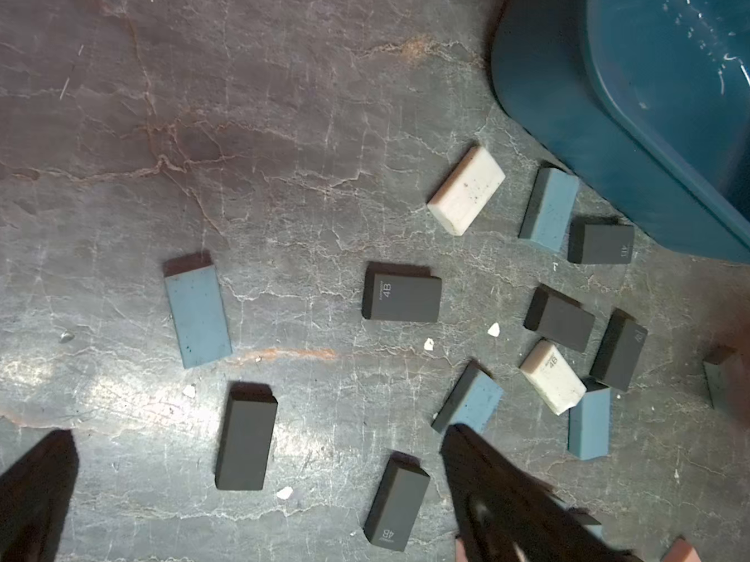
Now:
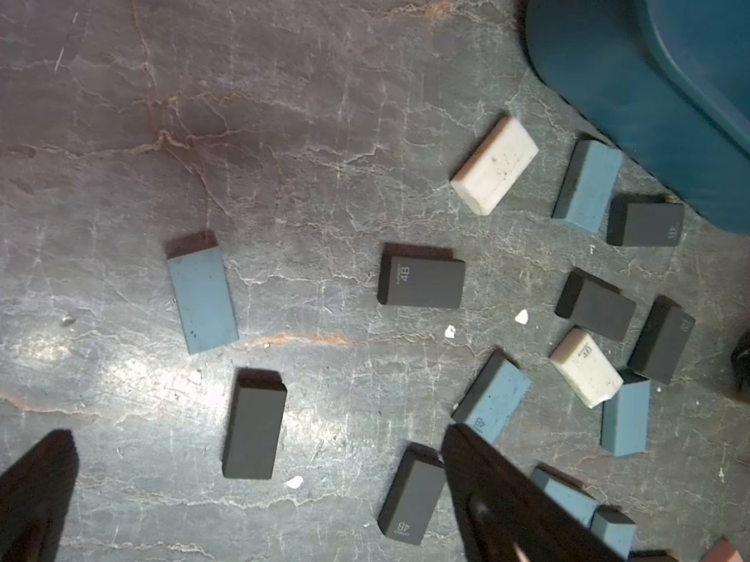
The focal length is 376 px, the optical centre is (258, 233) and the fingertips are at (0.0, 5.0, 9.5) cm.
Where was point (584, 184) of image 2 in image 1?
[546, 207]
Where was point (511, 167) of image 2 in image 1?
[481, 192]
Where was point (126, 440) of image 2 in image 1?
[121, 455]
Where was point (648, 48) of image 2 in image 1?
[594, 90]
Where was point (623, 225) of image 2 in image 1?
[582, 244]
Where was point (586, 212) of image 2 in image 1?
[549, 233]
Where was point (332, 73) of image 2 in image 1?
[319, 105]
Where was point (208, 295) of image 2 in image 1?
[203, 311]
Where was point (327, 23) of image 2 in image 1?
[314, 59]
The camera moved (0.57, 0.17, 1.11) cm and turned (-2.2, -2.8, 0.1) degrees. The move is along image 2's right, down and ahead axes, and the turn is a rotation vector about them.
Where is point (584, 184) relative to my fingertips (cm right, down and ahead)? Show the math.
Same point in image 1: (546, 207)
Lens distortion: small
Corrected for the turn = (546, 207) rotated by (2.2, 2.8, -0.1) degrees = (577, 191)
Parallax in x = 577 − 584 = -7 px, too small to triangulate
Estimated depth ≈ 21.0 cm
Right of the camera = (x − centre x) × depth / focal length = (584 − 258) × 21.0 / 376 = 18.2 cm
Down from the camera = (y − centre y) × depth / focal length = (184 − 233) × 21.0 / 376 = -2.7 cm
From the fingertips = (right, down, depth) − fingertips = (18.2, -2.7, 21.0) − (0.0, 5.0, 9.5) = (18.2, -7.7, 11.5) cm
Between the fingers? no
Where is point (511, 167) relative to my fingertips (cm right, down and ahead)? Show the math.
Same point in image 1: (481, 192)
Lens distortion: small
Corrected for the turn = (481, 192) rotated by (2.2, 2.8, -0.1) degrees = (508, 175)
Parallax in y = 175 − 167 = 8 px, too small to triangulate
Estimated depth ≈ 19.9 cm
Right of the camera ≈ 13.4 cm
Down from the camera ≈ -3.3 cm
From the fingertips = (right, down, depth) − fingertips = (13.4, -3.3, 19.9) − (0.0, 5.0, 9.5) = (13.4, -8.3, 10.4) cm
Between the fingers? no
